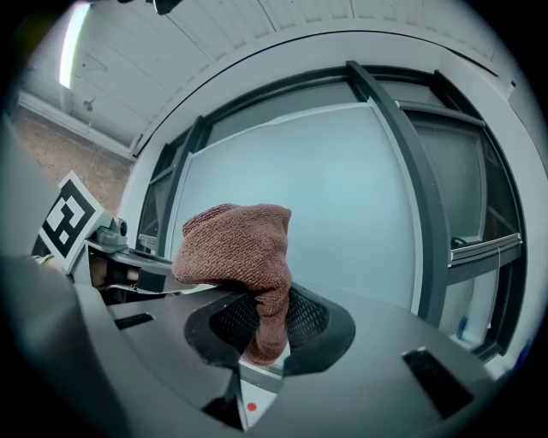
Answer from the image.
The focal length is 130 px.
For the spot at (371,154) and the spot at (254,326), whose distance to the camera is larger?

the spot at (371,154)

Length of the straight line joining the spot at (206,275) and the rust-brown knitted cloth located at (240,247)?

approximately 2.4 cm

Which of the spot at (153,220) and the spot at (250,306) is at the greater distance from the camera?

the spot at (153,220)

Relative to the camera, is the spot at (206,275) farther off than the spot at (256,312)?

no

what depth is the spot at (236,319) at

approximately 6.6 cm

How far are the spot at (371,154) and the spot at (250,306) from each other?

approximately 74.0 cm

